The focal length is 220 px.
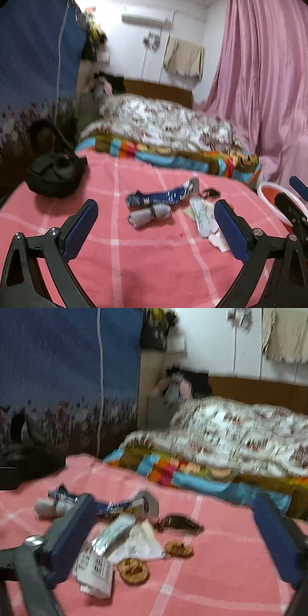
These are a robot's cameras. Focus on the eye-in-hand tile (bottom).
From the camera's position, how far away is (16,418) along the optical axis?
37.6 centimetres

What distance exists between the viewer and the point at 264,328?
1945 mm

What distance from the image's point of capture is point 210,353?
7.752 ft

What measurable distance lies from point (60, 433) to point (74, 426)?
0.368ft

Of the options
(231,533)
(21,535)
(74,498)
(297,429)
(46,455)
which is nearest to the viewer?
(21,535)

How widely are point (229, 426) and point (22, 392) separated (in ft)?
3.629

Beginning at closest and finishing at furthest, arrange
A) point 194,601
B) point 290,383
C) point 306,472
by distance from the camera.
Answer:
point 194,601 → point 306,472 → point 290,383

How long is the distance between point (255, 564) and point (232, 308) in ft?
9.533

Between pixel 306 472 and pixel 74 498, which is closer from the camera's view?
pixel 74 498

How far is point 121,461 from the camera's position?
718 mm

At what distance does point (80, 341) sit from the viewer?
105.0 cm

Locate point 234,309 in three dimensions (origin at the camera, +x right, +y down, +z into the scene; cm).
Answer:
(99.5, -189.7, 207.1)

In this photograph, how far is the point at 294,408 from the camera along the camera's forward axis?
2084 millimetres

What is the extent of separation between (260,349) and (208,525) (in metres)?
2.643

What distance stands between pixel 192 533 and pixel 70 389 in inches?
42.31

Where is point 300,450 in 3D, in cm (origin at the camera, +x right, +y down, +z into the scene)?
(58.3, -3.0, 71.6)

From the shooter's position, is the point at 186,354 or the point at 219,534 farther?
the point at 186,354

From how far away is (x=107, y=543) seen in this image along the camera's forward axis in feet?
0.676

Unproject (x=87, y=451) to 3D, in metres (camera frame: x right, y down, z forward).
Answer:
(-0.418, -0.059, 1.310)

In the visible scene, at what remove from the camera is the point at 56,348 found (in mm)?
904

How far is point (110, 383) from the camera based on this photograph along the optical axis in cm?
141.5

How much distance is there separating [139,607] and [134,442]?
763 mm
